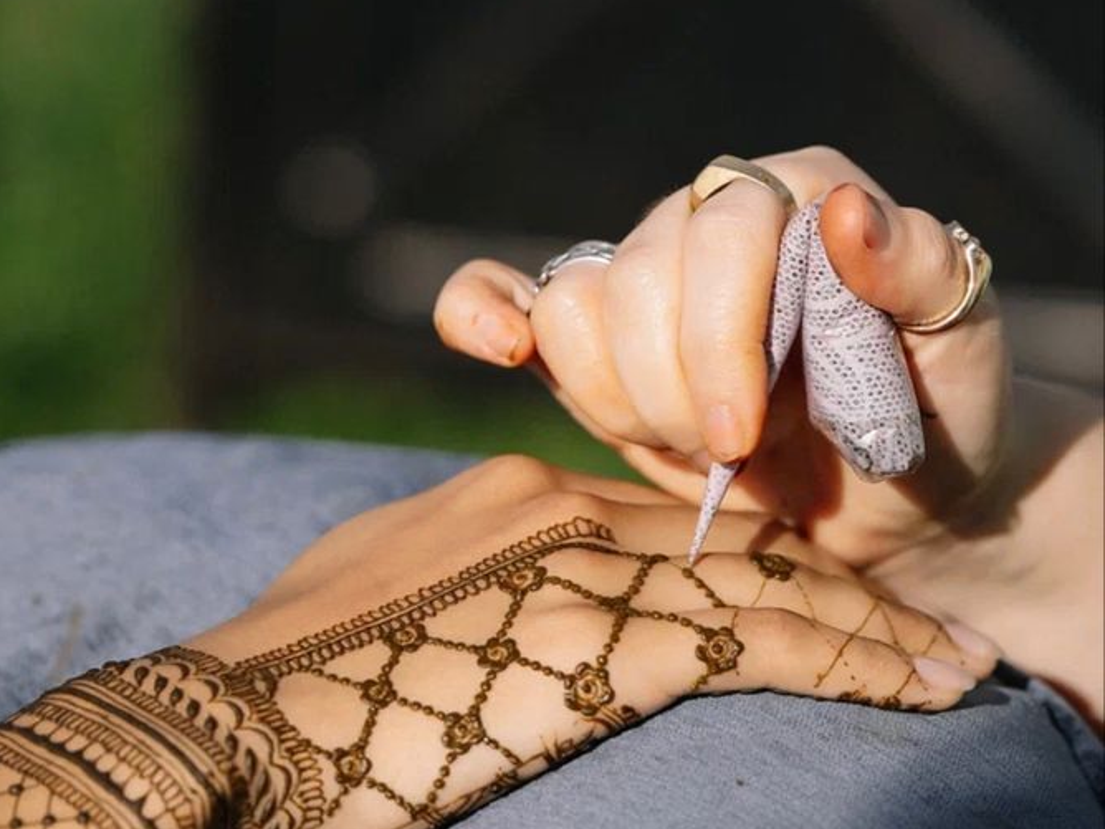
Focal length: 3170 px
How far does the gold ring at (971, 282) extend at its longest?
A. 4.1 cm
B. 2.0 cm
B.
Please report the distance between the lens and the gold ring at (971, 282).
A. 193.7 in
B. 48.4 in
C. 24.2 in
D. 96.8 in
C.
